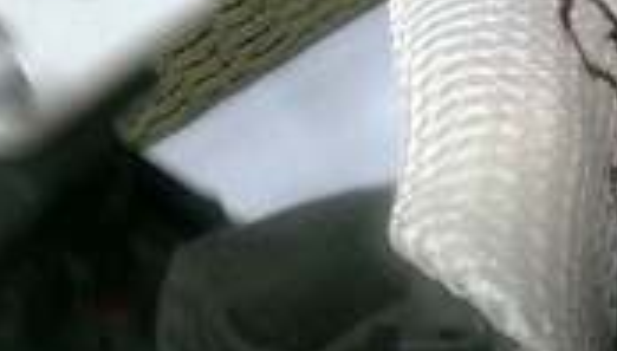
**Which one is closer to the lens, point x=562, y=285 or point x=249, y=23, in this image?**
point x=562, y=285

**In this photo, does point x=218, y=30 lie less than 8 inches from the point the shot was taken from? (Y/N)**
N.

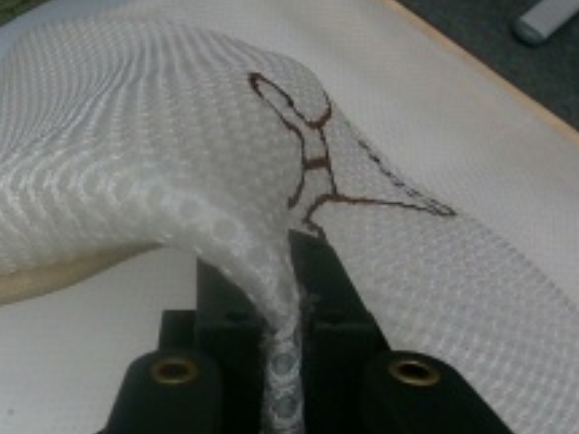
**Which one is closer to the lens, point x=416, y=76 or point x=173, y=394, in this image?**
point x=173, y=394

**In this photo, does point x=413, y=128 lie less than 30 inches from the point the shot was taken from? (Y/N)**
Y.

